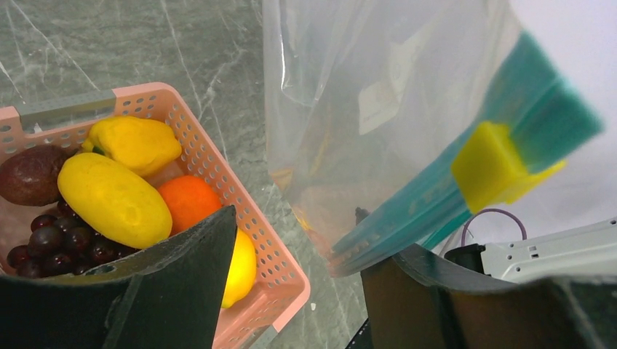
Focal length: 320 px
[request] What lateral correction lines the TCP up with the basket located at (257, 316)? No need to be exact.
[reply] left 2 inches
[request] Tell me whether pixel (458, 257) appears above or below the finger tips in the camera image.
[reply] below
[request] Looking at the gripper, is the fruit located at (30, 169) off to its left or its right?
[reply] left
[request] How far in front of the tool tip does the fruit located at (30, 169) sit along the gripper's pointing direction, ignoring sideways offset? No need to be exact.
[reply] around 4 inches
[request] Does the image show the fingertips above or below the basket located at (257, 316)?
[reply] above
